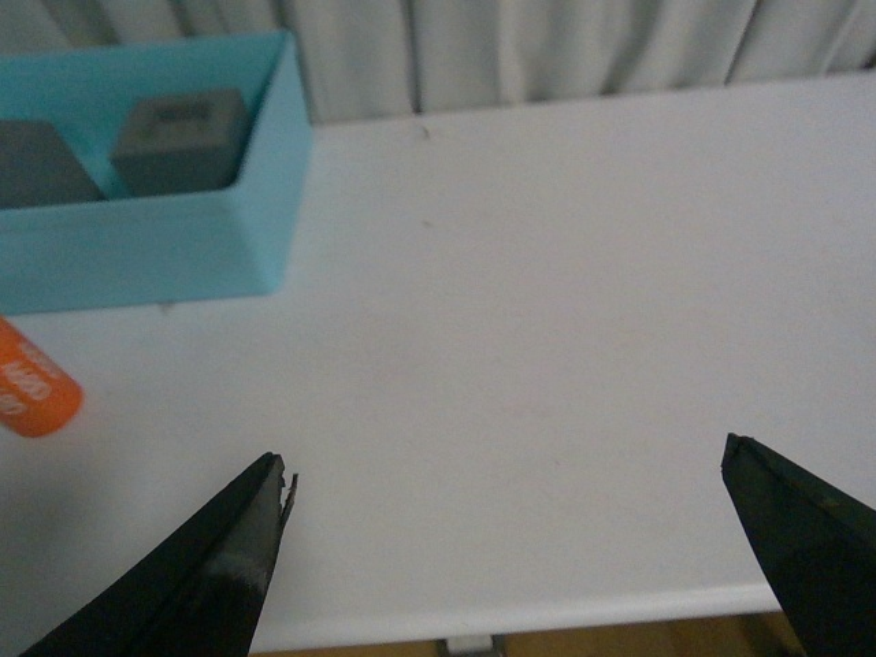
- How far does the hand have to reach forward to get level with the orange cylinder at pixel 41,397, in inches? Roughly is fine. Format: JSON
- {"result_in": 8}
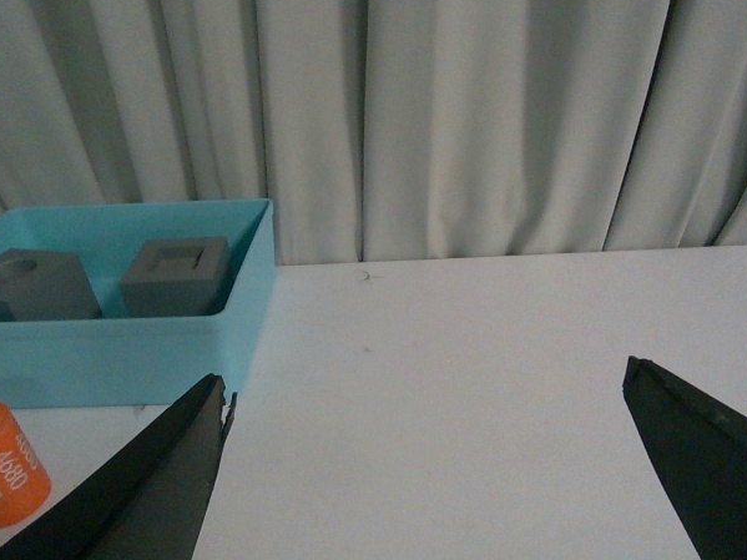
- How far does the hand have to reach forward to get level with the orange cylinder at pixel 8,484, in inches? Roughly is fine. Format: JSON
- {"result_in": 6}
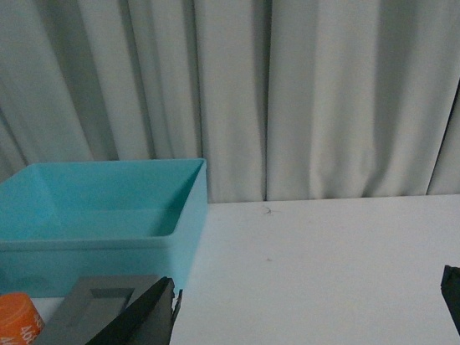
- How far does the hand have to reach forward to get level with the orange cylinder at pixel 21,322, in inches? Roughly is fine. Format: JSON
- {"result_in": 6}
